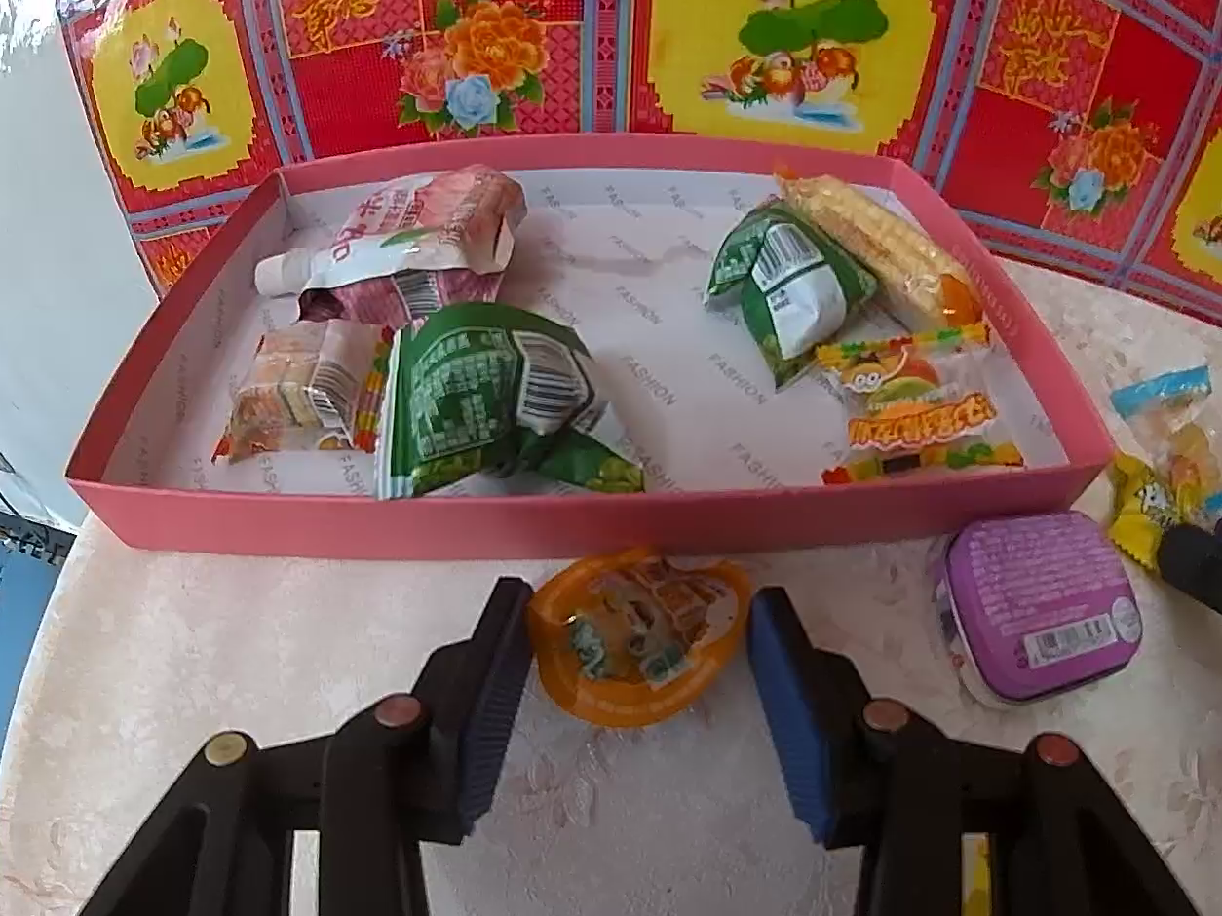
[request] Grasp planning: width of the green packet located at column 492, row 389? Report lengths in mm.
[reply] Looks like 48 millimetres.
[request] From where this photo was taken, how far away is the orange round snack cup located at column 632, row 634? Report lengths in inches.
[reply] 4.3 inches from the camera.
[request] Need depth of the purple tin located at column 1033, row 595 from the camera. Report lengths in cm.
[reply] 11.3 centimetres or so.
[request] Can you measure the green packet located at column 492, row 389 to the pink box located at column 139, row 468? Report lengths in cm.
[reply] approx 12.1 centimetres
